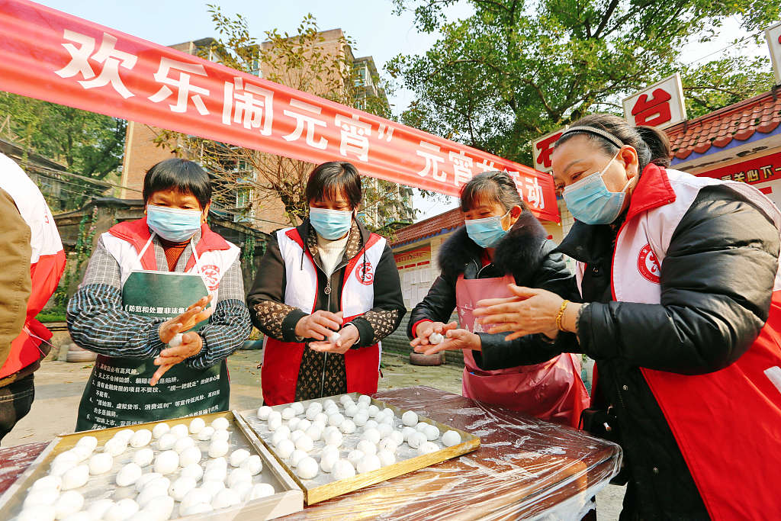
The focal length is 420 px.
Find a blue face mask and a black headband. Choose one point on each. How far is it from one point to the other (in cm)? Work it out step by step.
Blue face mask: at (594, 199), depth: about 100.8 cm
Black headband: at (594, 133), depth: about 100.3 cm
Offset across the image: about 15.8 cm
Depth offset = 100.8 - 100.3 = 0.5 cm
Distance = sqrt(offset across the image^2 + depth offset^2) = sqrt(15.8^2 + 0.5^2) = 15.8 cm
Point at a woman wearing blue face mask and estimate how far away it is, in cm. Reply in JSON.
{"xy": [161, 307], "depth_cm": 115.6}
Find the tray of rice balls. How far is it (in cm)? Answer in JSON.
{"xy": [351, 442], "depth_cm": 95.0}
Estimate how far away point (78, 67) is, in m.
1.51
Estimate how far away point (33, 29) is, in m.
1.44
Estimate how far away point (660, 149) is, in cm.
104.7
